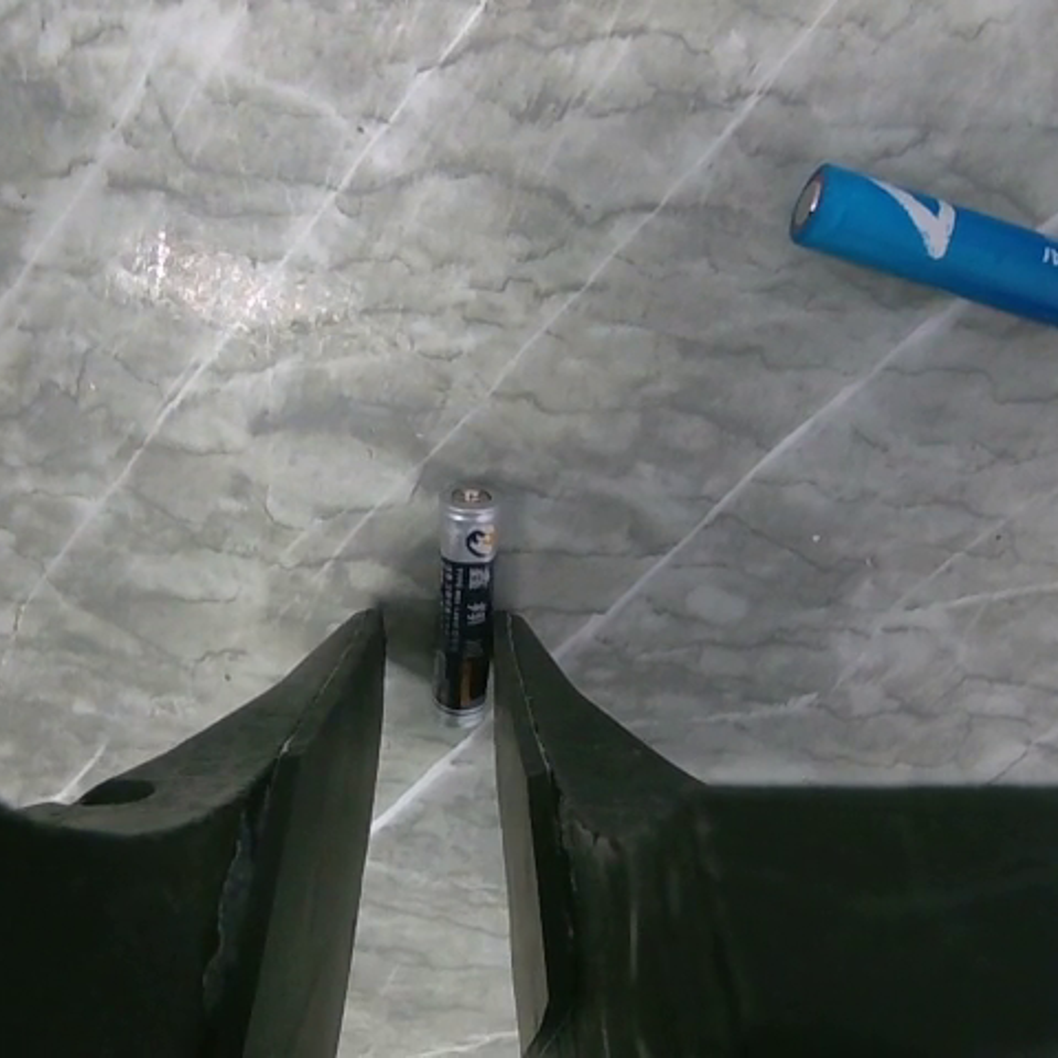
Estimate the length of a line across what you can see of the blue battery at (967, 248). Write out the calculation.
True size ≈ 1.0 cm
Endpoints: (952, 294), (979, 213)
Size in the image = √((979 − 952)² + (294 − 213)²) = 85 px
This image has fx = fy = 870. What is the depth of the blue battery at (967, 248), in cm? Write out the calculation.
Distance from the camera = focal length × true size / size in the image = 870 × 1.0 / 85 = 10.2 cm
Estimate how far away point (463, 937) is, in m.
0.19
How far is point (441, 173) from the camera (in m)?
0.12
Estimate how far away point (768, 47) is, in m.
0.11
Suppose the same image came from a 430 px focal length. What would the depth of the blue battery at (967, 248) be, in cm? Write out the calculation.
Distance from the camera = focal length × true size / size in the image = 430 × 1.0 / 85 = 5.1 cm
